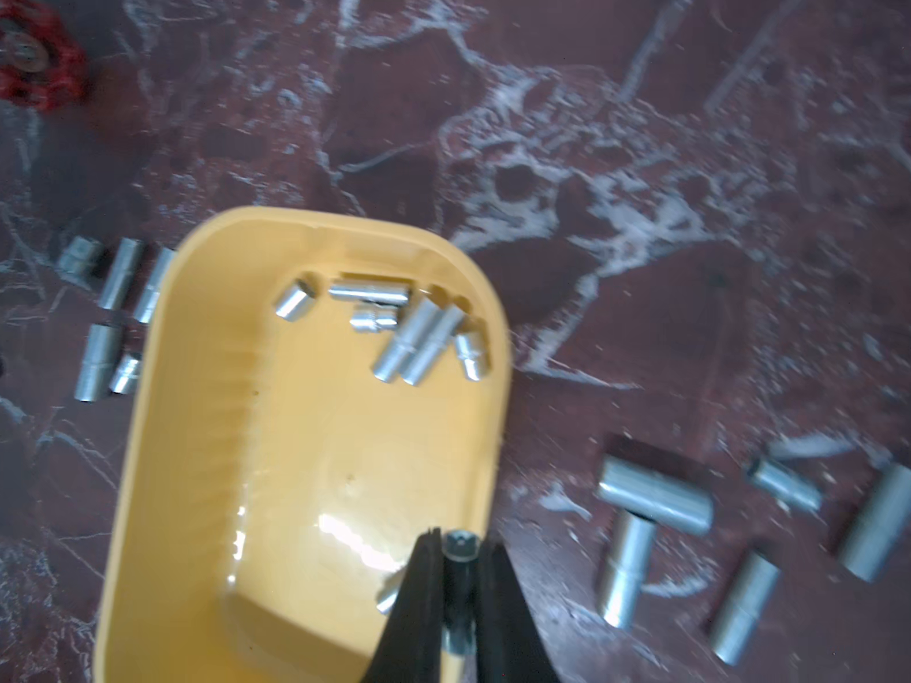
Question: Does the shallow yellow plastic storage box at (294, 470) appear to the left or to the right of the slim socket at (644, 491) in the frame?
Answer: Left

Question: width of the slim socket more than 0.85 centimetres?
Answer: Yes

